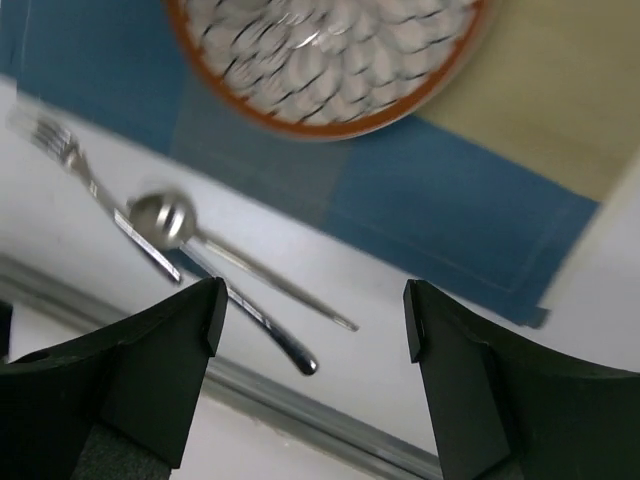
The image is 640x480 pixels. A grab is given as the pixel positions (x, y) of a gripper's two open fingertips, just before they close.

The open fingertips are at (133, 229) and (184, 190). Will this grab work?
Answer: Yes

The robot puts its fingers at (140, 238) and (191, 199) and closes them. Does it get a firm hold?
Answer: Yes

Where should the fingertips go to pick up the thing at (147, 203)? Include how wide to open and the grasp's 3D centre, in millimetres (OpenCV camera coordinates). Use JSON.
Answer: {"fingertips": [[143, 248], [186, 186]], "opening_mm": 76, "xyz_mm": [-141, -15, 334]}

